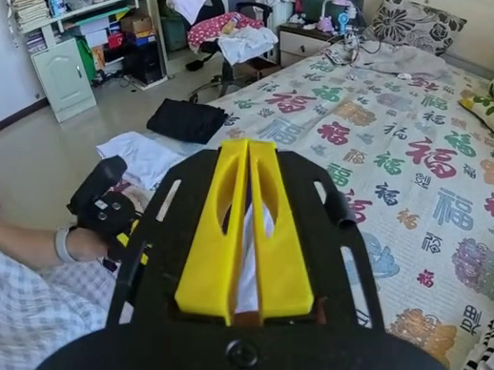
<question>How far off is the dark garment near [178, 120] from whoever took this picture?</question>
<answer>979 mm.</answer>
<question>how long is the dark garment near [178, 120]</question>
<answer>272 mm.</answer>
